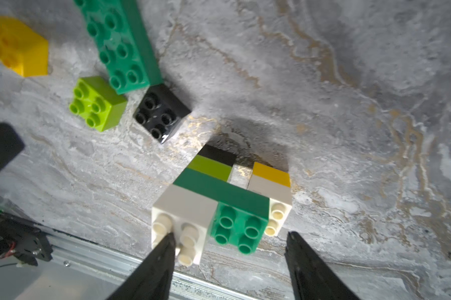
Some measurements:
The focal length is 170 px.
Along the tool axis, the partly joined giraffe located at [221, 191] sits beyond the tool tip by 2.2 cm.
The alignment correction needed for the partly joined giraffe located at [221, 191] in the gripper frame is 0.8 cm left and 1.5 cm up.
